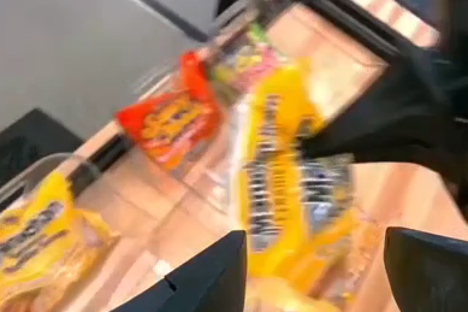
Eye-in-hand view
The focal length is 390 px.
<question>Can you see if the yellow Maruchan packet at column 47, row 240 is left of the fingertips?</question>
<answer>yep</answer>
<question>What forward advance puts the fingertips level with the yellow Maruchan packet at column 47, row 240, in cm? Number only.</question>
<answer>22.2</answer>
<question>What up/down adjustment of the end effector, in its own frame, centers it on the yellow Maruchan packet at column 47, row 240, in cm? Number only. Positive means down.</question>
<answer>12.1</answer>
